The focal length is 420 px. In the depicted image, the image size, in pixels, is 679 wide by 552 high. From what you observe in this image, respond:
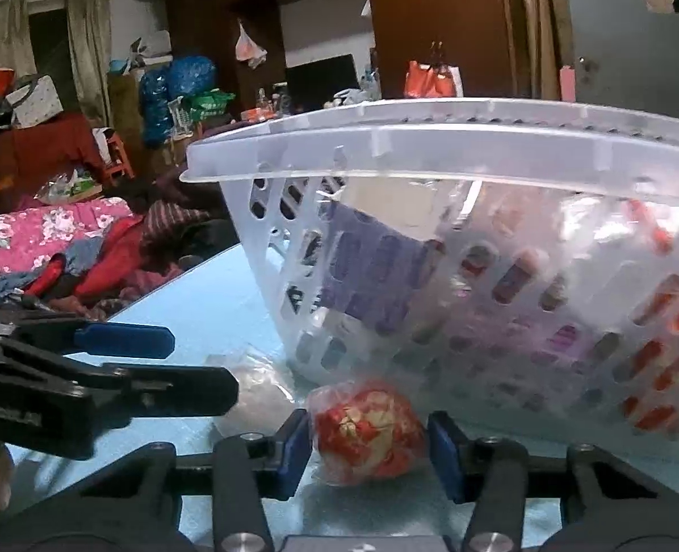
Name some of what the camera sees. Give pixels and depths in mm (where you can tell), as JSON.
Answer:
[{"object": "clear plastic basket", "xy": [489, 133]}, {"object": "red wrapped ball", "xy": [367, 434], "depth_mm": 126}]

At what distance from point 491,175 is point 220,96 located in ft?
10.548

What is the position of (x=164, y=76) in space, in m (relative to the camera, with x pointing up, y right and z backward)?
(1.571, -1.367, -2.834)

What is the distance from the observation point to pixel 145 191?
1.703m

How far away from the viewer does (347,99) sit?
262.6 centimetres

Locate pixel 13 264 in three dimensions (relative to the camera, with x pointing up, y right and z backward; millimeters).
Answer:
(75, -1155, -1167)

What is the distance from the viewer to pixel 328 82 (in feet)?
9.279

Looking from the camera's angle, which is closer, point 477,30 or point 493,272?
point 493,272

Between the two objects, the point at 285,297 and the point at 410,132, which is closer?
the point at 410,132

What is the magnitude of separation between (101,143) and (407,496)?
369.3 centimetres

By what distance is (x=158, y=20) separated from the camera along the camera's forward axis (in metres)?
3.101

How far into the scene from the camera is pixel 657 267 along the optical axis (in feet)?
0.333

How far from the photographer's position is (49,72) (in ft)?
8.672

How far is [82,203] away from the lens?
5.472 feet

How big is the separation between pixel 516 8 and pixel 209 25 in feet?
7.413

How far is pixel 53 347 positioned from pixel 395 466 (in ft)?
0.588

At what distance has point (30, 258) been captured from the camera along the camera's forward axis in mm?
1190

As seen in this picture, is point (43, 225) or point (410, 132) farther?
point (43, 225)
